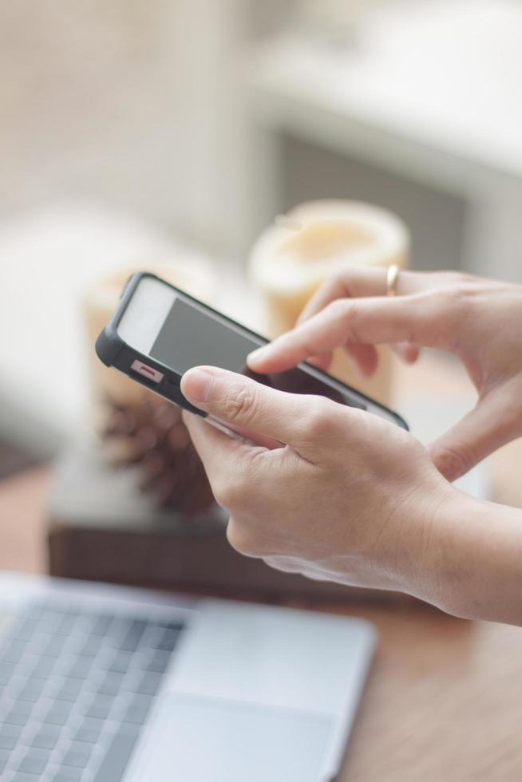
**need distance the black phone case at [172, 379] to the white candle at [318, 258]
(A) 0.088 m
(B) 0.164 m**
(B)

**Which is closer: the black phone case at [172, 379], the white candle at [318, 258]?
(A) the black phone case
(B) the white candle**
(A)

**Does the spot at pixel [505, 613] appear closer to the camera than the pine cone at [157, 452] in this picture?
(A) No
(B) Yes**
(B)

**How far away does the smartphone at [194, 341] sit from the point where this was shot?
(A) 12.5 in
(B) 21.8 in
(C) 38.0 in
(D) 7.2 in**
(B)

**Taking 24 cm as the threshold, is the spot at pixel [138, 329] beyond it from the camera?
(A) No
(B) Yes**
(B)

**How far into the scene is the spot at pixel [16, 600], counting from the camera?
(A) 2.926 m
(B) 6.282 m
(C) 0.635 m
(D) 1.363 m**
(C)

